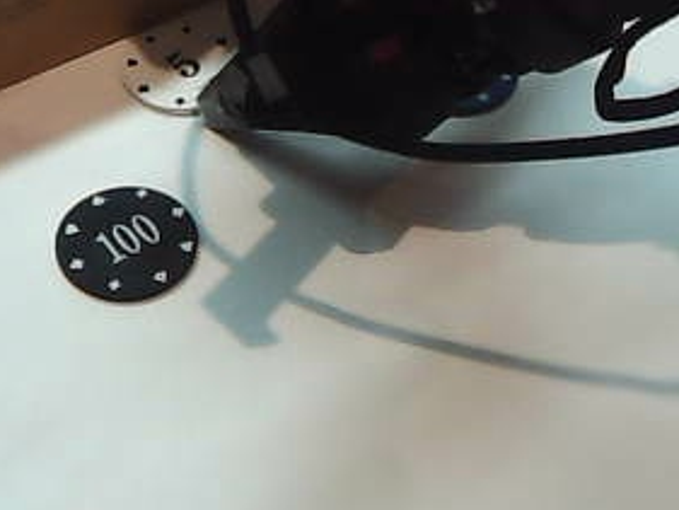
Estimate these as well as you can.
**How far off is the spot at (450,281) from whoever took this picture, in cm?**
29.3 centimetres

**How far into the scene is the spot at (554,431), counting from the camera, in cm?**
26.8 centimetres

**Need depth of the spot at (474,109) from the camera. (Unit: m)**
0.332 metres

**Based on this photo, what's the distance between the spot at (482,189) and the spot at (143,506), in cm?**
13.2 centimetres

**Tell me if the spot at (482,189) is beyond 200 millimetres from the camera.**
yes

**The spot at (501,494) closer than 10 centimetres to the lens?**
no

